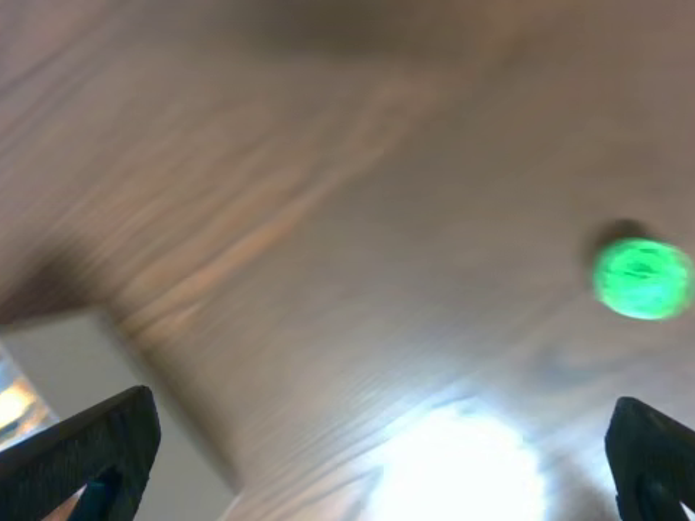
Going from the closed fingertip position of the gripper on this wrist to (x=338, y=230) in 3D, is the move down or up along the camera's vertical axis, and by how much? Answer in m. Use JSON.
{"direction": "up", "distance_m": 0.056}

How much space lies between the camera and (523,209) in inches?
12.70

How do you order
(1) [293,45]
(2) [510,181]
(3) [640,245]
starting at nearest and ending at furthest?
(3) [640,245], (2) [510,181], (1) [293,45]

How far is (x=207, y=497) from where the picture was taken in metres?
0.34

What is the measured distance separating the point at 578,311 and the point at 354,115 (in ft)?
0.70

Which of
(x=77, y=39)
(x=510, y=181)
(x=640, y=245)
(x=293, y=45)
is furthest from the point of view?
(x=77, y=39)

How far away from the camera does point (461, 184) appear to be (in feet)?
1.08

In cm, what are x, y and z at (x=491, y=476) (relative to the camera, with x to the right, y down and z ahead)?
(10.6, 15.8, 33.6)

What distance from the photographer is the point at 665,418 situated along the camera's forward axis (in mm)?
76

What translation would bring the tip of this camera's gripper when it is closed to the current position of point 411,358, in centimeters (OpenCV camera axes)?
(4.1, 3.7, 24.8)

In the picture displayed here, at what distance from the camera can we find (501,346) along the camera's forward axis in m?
0.33

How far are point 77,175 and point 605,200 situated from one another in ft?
1.31

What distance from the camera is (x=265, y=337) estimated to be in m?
0.36

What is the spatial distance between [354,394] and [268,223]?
0.469 ft

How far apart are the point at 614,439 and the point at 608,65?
11.89 inches

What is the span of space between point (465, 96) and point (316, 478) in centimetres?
30.4

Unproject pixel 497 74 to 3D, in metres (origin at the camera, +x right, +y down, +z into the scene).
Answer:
(0.105, -0.130, 0.321)

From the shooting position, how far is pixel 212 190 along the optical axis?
0.36 m

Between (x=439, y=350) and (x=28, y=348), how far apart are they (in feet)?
0.88

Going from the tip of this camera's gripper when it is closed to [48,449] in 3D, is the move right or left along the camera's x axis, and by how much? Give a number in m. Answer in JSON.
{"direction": "left", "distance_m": 0.052}

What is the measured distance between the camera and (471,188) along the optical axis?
0.33 m

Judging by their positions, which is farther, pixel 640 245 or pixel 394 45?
pixel 394 45

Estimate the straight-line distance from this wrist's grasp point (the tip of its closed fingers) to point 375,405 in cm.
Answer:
26.6

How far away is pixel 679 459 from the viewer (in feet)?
0.23

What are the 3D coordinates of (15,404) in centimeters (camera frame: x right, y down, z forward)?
(-20.1, 8.7, 29.7)

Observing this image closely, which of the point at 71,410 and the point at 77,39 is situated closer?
the point at 71,410

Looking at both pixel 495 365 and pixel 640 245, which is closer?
pixel 640 245
